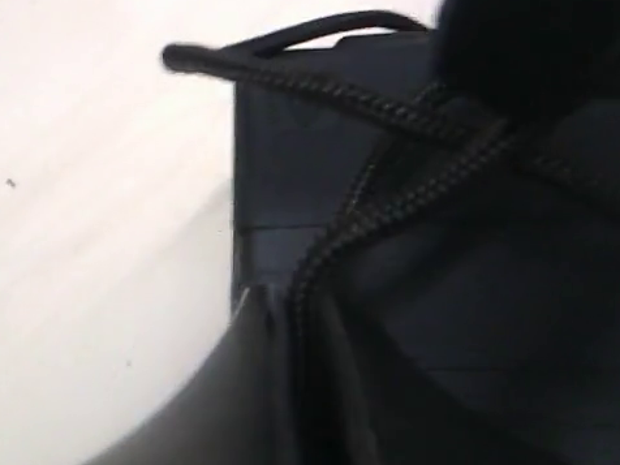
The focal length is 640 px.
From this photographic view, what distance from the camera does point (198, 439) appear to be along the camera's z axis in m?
0.07

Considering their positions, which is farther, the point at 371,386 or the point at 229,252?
the point at 229,252

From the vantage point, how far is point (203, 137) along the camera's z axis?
255 mm

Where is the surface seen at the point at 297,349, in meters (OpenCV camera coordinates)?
(-0.002, 0.017, 0.097)

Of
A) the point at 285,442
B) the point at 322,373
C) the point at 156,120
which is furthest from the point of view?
the point at 156,120

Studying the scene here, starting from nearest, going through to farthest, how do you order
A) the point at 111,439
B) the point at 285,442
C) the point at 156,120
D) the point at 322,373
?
1. the point at 285,442
2. the point at 322,373
3. the point at 111,439
4. the point at 156,120

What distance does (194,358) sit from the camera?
0.22 metres

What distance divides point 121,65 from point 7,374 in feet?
0.43

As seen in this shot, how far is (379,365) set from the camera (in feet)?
0.29

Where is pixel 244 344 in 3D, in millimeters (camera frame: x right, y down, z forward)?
(-9, 16, 93)

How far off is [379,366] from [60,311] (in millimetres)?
179

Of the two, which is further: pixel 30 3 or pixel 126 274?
pixel 30 3

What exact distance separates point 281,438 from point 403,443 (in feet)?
0.04

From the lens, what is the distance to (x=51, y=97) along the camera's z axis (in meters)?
0.27

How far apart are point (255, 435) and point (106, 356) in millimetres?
172

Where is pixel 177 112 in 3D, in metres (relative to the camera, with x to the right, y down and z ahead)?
(-0.054, -0.049, 0.260)

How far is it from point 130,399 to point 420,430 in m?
0.17

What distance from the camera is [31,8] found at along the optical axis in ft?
0.95

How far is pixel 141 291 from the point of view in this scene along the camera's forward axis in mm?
234

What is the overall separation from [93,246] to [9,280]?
0.108ft

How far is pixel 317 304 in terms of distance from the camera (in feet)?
0.35

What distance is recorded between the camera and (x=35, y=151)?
0.26 m
